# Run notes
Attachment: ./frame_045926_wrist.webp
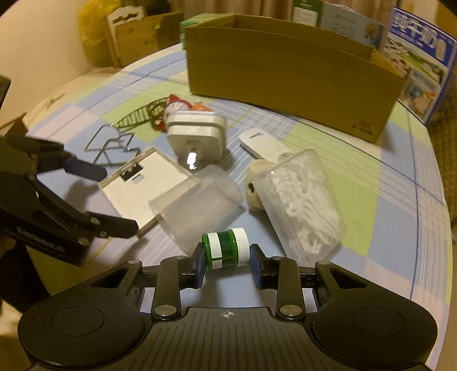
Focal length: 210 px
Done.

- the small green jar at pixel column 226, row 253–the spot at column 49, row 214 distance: 11.7 centimetres
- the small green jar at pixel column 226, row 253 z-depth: 13.6 centimetres
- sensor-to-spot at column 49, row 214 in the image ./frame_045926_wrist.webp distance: 9.6 centimetres
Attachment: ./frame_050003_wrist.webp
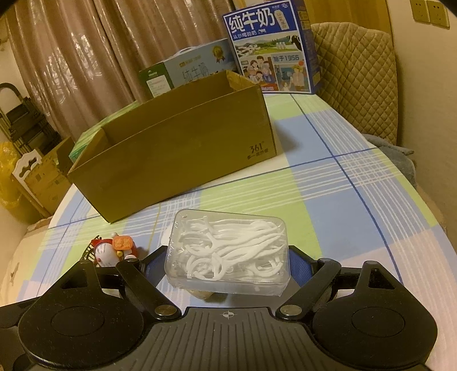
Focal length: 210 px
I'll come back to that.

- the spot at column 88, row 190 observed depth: 30.7 centimetres
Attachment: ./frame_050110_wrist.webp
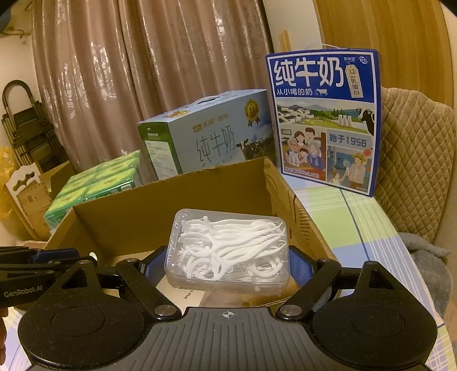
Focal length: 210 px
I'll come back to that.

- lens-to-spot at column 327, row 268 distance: 8.1 centimetres
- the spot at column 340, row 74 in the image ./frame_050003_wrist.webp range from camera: 54.0 centimetres
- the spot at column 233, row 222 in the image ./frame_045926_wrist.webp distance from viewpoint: 20.3 centimetres
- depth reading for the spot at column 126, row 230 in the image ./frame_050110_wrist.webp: 33.3 centimetres
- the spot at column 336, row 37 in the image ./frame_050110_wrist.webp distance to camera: 33.7 centimetres
